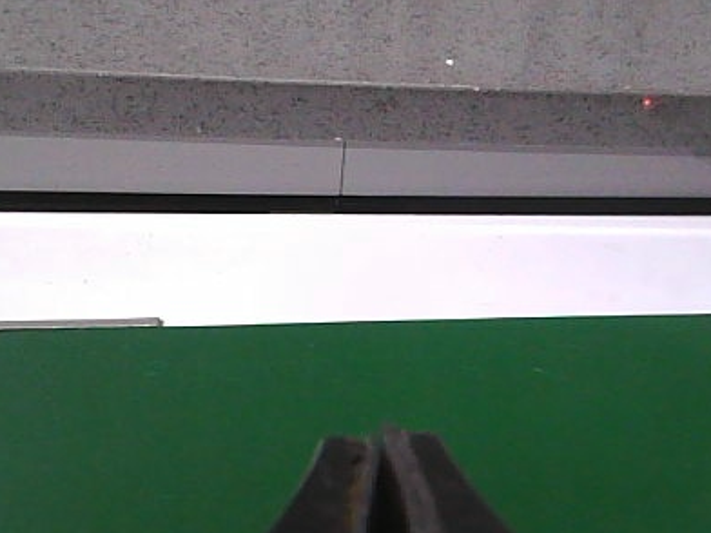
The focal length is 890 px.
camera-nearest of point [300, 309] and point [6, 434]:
Point [6, 434].
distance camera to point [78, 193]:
58 centimeters.
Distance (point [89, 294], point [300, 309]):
12 centimeters.
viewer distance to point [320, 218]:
58 centimeters.
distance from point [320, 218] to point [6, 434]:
28 centimeters.
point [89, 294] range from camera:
51 centimeters.
